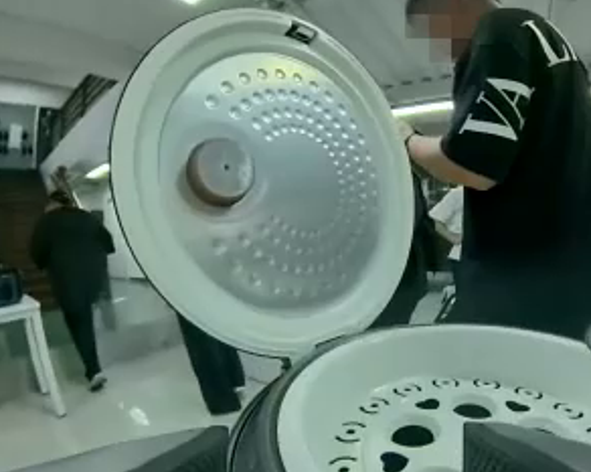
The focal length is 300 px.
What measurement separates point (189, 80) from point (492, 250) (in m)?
0.542

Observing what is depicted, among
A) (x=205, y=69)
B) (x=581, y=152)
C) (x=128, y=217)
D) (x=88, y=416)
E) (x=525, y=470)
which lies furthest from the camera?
(x=88, y=416)

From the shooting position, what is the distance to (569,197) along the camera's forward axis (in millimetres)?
395

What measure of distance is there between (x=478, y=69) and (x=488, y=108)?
7.6 centimetres

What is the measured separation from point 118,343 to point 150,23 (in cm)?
282.2

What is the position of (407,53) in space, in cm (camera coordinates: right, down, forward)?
(105.9, -188.3, 278.1)

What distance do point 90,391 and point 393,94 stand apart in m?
4.275

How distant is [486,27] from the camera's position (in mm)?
441

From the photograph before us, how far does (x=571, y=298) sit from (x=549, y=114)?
33.0 cm

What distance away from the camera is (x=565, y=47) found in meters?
0.404

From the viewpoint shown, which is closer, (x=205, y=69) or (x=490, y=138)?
(x=205, y=69)

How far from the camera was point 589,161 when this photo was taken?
389mm

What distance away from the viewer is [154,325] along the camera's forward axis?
118.94 inches

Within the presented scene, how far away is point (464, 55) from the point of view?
1.725 ft

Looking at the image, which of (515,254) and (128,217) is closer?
(128,217)

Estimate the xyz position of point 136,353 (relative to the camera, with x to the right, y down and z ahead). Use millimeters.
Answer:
(-1582, 1092, 2765)

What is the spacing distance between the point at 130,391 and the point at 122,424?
422 mm

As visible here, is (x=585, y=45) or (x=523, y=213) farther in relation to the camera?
(x=585, y=45)

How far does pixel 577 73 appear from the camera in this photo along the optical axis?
394 millimetres

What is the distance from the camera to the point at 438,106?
2.966m

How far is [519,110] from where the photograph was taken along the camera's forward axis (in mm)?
417

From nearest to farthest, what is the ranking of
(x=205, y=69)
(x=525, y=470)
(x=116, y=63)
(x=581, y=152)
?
(x=525, y=470) → (x=205, y=69) → (x=581, y=152) → (x=116, y=63)

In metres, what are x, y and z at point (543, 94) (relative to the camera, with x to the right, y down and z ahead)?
(0.414, -0.265, 0.409)
